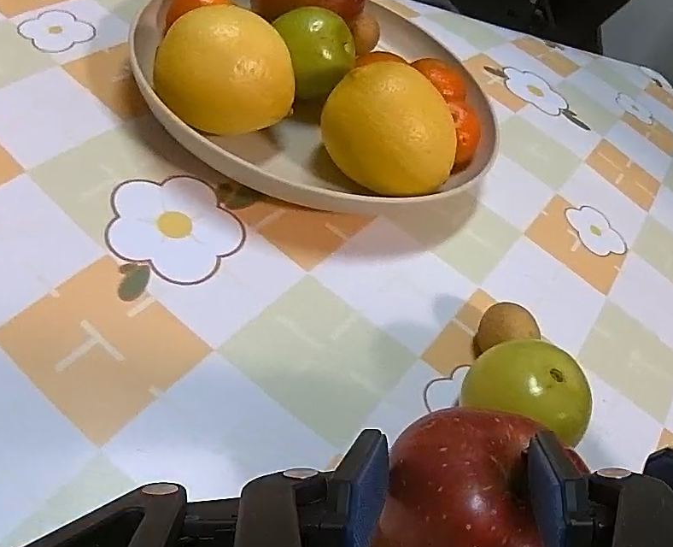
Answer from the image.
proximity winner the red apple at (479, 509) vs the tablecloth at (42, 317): the red apple
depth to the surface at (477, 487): 142 mm
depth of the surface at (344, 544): 102 mm
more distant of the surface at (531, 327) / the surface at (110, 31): the surface at (110, 31)
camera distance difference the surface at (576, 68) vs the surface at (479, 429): 348 mm
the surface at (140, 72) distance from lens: 254 mm
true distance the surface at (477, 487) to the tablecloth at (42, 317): 151 mm
